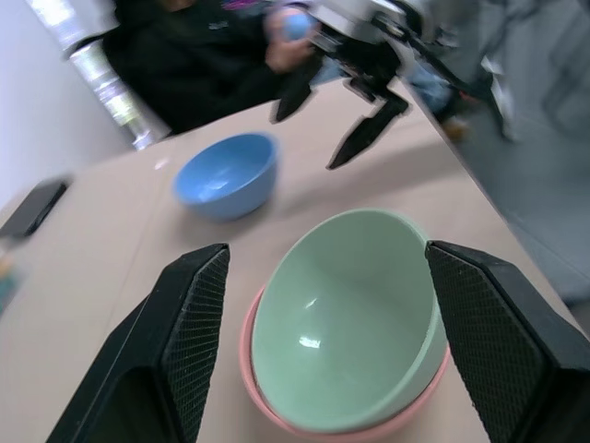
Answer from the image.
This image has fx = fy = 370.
Which is nearer in depth, the green bowl located at x=346, y=318 or the spot at x=199, y=325?
The nearer one is the spot at x=199, y=325.
